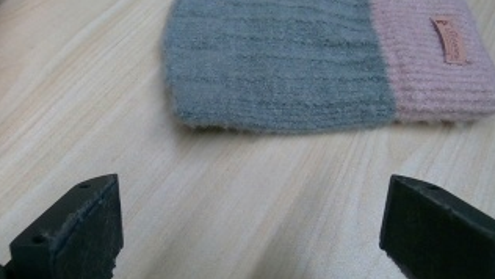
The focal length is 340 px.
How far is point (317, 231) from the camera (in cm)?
13.4
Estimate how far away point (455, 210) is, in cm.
7.0
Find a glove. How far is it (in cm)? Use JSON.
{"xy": [328, 58], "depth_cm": 15.9}
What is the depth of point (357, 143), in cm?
15.3
